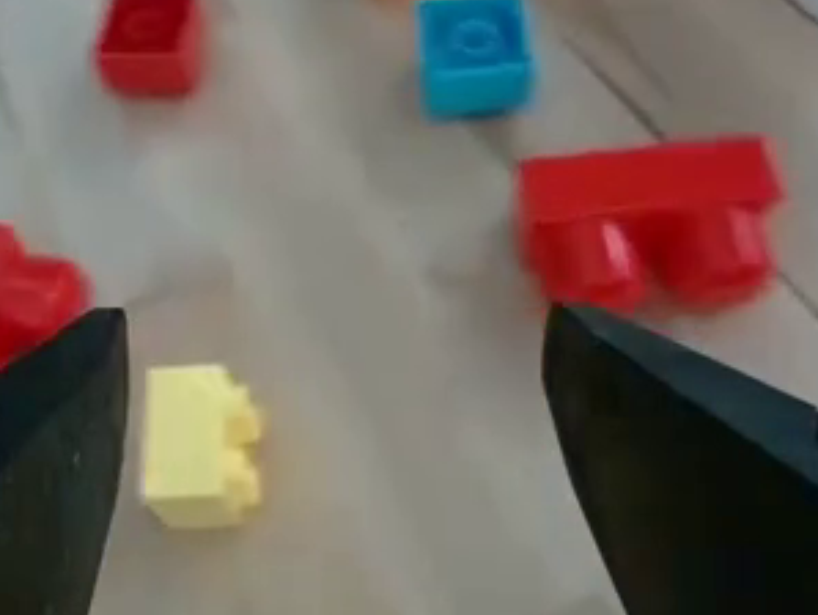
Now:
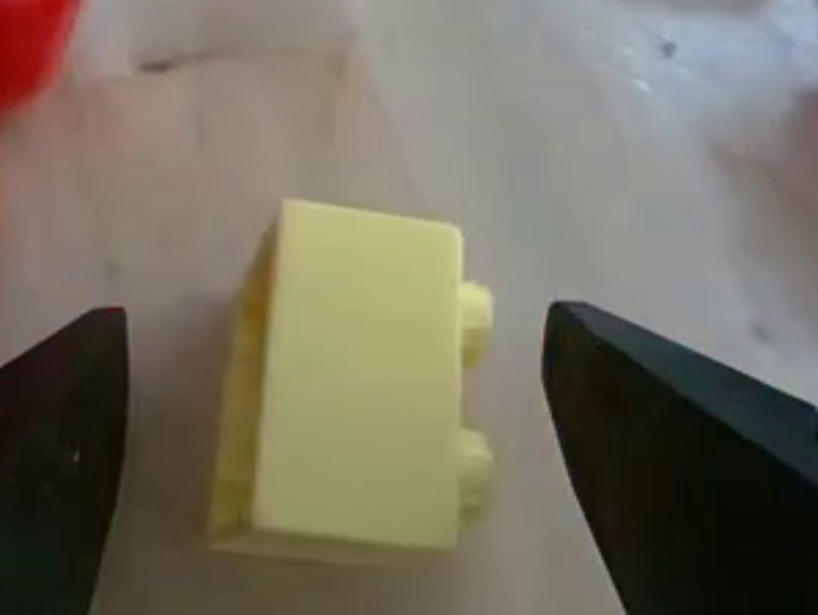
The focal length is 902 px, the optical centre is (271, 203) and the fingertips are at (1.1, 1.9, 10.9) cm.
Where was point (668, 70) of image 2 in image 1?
[403, 236]
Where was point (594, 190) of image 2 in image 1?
[360, 317]
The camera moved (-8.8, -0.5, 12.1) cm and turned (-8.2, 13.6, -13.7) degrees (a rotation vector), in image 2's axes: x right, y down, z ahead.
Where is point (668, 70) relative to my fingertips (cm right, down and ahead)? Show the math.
Match in image 1: (403, 236)
Lens distortion: small
With the camera's turn undone = (403, 236) rotated by (8.2, -13.6, 13.7) degrees = (193, 112)
Disparity in x = 193 − 668 = -475 px
Pixels from centre = 193 − 271 = -78 px
Depth = (focal length × move right − pixels from centre × move ahead) / disparity = (902 × (-8.8) − (-78) × 12.1) / (-475) = (-7937.6 − (-943.8)) / (-475) = -6993.8 / (-475) = 14.7 cm
Right of the camera = (x − centre x) × depth / focal length = (668 − 271) × 14.7 / 902 = 6.5 cm
Down from the camera = (y − centre y) × depth / focal length = (70 − 203) × 14.7 / 902 = -2.2 cm
From the fingertips = (right, down, depth) − fingertips = (6.5, -2.2, 14.7) − (1.1, 1.9, 10.9) = (5.4, -4.1, 3.8) cm
Between the fingers? no
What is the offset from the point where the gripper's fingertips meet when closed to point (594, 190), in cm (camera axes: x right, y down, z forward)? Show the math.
Match in image 1: (360, 317)
Lens distortion: small
With the camera's turn undone = (360, 317) rotated by (8.2, -13.6, 13.7) degrees = (132, 180)
Disparity in x = 132 − 594 = -462 px
Pixels from centre = 132 − 271 = -139 px
Depth = (focal length × move right − pixels from centre × move ahead) / disparity = (902 × (-8.8) − (-139) × 12.1) / (-462) = (-7937.6 − (-1681.9)) / (-462) = -6255.7 / (-462) = 13.5 cm
Right of the camera = (x − centre x) × depth / focal length = (594 − 271) × 13.5 / 902 = 4.8 cm
Down from the camera = (y − centre y) × depth / focal length = (190 − 203) × 13.5 / 902 = -0.2 cm
From the fingertips = (right, down, depth) − fingertips = (4.8, -0.2, 13.5) − (1.1, 1.9, 10.9) = (3.7, -2.1, 2.6) cm
Between the fingers? no
